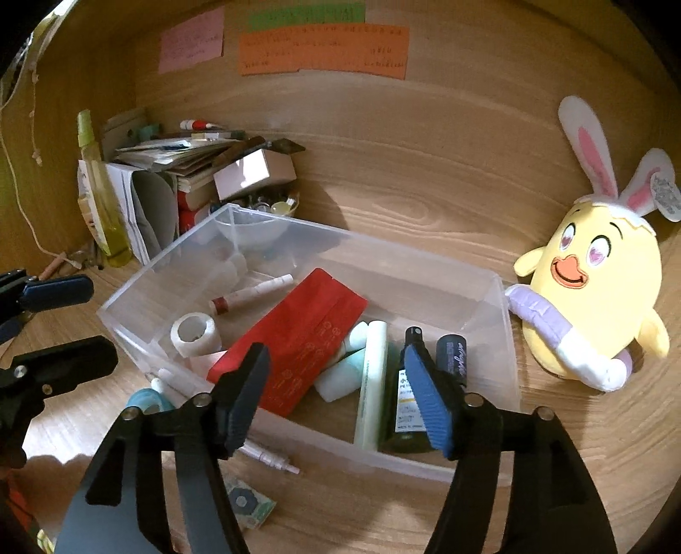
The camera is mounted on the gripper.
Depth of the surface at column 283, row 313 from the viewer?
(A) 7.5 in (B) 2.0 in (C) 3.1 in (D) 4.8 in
A
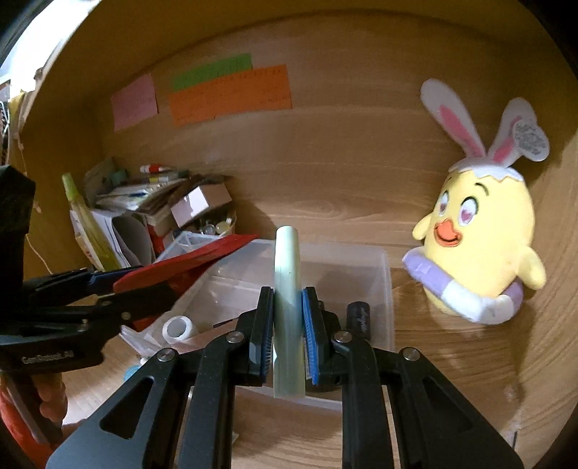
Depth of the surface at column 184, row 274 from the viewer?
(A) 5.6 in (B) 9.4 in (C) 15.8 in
A
